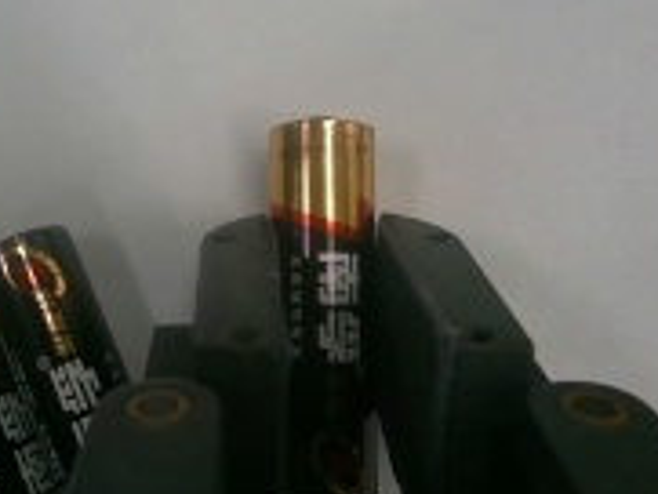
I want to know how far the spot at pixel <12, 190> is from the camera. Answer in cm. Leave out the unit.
11.4
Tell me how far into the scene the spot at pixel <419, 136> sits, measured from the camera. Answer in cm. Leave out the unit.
11.9
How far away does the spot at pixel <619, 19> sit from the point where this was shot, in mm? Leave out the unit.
123
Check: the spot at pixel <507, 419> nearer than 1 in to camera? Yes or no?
no
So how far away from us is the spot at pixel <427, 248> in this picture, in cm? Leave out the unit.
8.9
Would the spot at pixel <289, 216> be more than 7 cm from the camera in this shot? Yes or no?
yes
